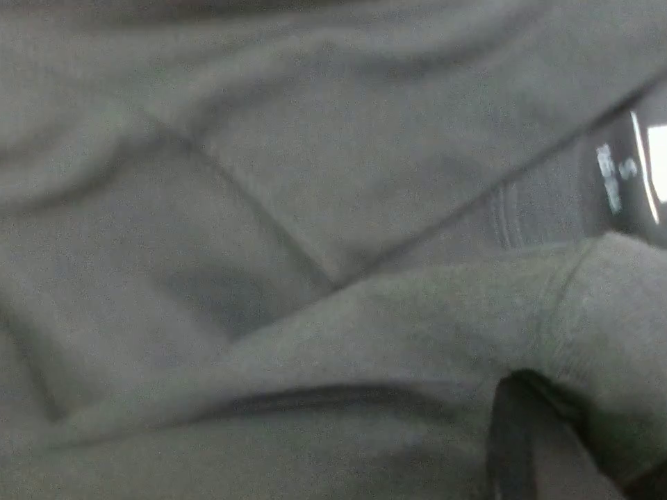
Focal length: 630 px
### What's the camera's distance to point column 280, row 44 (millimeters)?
Roughly 183 mm

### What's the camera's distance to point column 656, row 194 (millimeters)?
Roughly 188 mm

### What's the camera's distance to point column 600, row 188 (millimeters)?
Roughly 189 mm

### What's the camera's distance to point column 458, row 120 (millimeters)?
Roughly 186 mm

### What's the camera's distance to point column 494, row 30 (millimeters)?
Roughly 184 mm

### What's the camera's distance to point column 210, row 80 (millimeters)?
Roughly 183 mm

